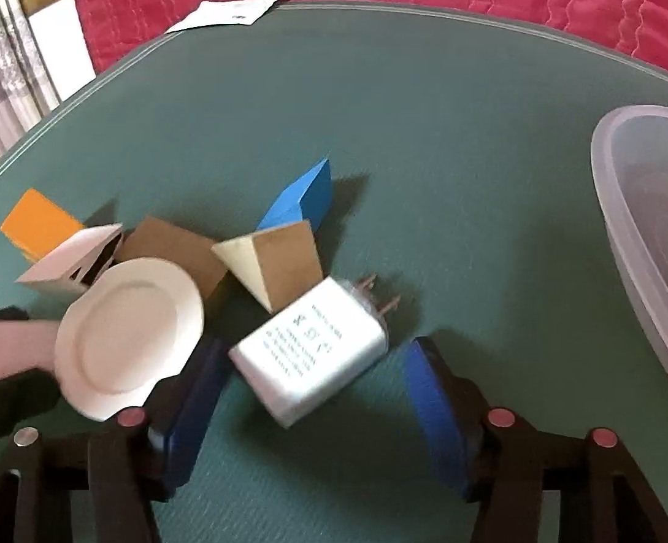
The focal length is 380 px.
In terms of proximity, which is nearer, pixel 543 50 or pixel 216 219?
pixel 216 219

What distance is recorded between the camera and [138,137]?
237 mm

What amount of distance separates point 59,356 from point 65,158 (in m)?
0.210

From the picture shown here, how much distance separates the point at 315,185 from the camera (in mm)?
150

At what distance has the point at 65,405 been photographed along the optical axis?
0.399 ft

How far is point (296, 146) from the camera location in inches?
8.14

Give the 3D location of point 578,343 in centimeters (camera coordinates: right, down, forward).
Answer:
(9.5, 3.0, 12.2)

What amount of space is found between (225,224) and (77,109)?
0.922 ft

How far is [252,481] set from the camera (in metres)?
0.107

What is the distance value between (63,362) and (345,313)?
0.104 m

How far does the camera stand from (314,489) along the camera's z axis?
105 mm

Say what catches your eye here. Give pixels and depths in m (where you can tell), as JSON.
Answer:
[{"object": "charger", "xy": [310, 350], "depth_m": 0.113}, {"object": "clear plastic bowl", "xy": [638, 221]}]

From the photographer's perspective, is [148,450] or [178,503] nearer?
[148,450]

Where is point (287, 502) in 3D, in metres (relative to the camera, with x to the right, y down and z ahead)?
(-0.014, 0.073, 0.102)

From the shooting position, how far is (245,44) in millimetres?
326

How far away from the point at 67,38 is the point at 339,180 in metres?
1.676

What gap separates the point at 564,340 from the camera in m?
0.124

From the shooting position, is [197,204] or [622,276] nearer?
[622,276]
